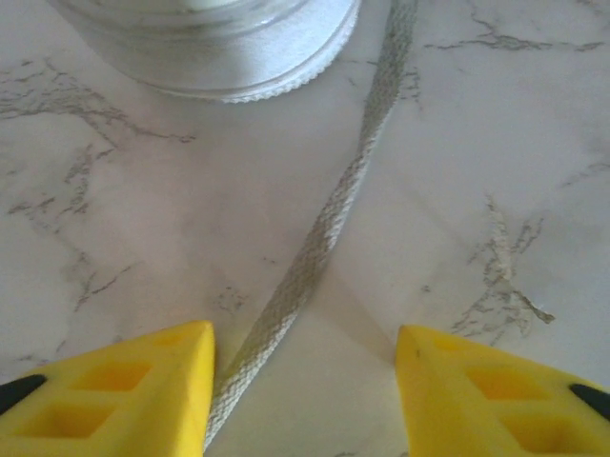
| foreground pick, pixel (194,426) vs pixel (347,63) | pixel (194,426) |
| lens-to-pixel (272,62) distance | 7.8 cm |
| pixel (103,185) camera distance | 9.8 cm |
